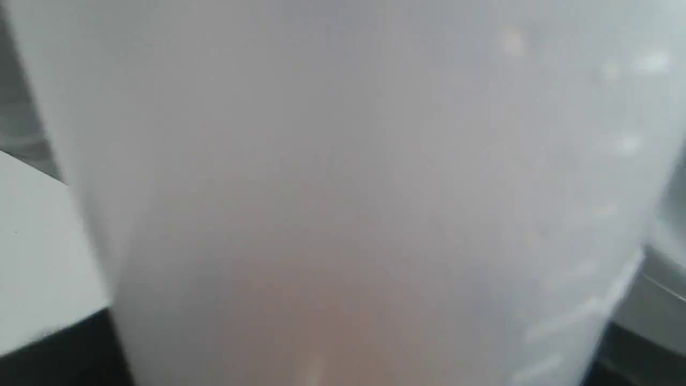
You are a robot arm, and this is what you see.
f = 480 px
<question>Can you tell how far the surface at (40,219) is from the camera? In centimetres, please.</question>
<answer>From where the picture was taken, the surface at (40,219) is about 55.1 centimetres away.</answer>
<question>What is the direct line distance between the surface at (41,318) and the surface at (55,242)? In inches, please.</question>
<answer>In the real scene, the surface at (41,318) and the surface at (55,242) are separated by 3.9 inches, point to point.</answer>
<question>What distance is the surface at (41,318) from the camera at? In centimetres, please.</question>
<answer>In this image, the depth of the surface at (41,318) is roughly 46.3 centimetres.</answer>
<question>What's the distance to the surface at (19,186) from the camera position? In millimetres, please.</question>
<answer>The surface at (19,186) appears at a camera distance of 575 millimetres.</answer>
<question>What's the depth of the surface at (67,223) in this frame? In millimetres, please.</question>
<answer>The surface at (67,223) is at a depth of 559 millimetres.</answer>
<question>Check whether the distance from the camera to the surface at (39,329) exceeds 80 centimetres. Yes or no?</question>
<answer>no</answer>
